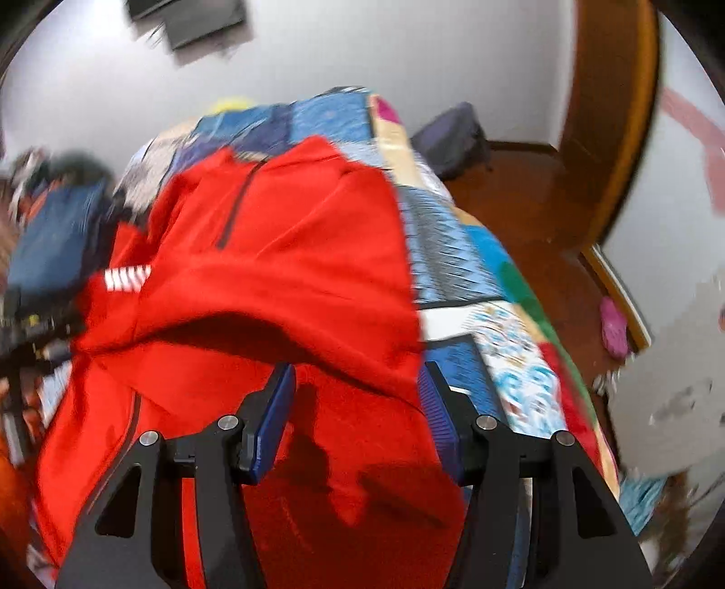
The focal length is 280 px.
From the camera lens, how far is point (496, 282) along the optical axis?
214mm

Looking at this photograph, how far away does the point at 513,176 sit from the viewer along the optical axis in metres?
1.269

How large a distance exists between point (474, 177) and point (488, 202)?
227 mm

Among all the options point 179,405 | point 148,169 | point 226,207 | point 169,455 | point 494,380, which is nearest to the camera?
point 169,455

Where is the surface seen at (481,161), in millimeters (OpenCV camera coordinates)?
(726, -779, 1318)

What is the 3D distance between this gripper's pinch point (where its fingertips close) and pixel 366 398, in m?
0.016

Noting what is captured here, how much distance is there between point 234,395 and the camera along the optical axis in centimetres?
12.8

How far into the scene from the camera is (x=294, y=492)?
0.098m

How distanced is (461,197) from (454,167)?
170 millimetres

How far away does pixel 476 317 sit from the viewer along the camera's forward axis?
187mm

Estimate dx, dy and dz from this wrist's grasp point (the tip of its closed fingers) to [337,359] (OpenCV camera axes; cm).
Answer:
(-0.9, -0.7, 0.5)

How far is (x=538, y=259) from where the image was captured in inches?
35.94

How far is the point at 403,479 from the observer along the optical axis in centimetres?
10.4

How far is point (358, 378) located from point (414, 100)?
5.159ft

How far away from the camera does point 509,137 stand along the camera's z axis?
1405mm

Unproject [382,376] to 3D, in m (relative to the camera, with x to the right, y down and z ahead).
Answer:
(0.014, 0.038, 0.134)

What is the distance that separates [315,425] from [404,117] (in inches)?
63.06

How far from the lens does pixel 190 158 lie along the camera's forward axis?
1.601 ft

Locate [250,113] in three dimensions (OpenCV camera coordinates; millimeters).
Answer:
(-279, -503, 595)

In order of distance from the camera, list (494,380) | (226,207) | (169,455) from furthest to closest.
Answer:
1. (226,207)
2. (494,380)
3. (169,455)

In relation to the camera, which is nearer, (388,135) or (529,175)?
(388,135)

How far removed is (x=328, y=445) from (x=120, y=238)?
37.4 cm

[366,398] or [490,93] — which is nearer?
[366,398]

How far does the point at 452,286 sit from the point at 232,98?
57.39 inches

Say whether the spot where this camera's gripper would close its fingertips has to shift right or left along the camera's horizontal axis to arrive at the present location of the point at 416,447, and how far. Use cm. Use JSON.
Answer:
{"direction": "right", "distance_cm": 2.8}

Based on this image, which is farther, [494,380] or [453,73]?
[453,73]

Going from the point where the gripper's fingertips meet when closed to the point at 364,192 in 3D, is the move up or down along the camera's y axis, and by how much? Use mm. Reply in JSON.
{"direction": "up", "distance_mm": 133}
